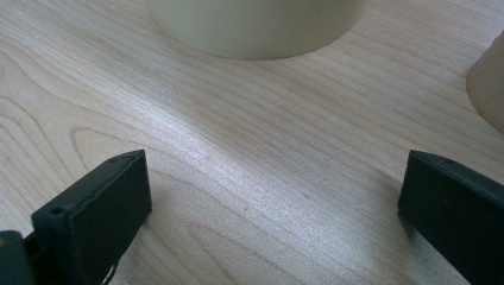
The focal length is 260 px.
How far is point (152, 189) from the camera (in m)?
0.10
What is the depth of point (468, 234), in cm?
6.3
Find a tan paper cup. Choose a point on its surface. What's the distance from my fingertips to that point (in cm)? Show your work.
Where the fingertips would meet: at (271, 157), depth ≈ 11.2 cm
Tan paper cup: at (237, 29), depth ≈ 11.5 cm
Ahead = object depth - fingertip depth = 11.5 - 11.2 = 0.3 cm
Right of the fingertips ≈ -1.5 cm
Down from the fingertips ≈ -5.7 cm
Total distance = √(ahead² + right² + down²) = √(0.3² + (-1.5)² + (-5.7)²) = 5.9 cm
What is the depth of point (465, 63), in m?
0.13
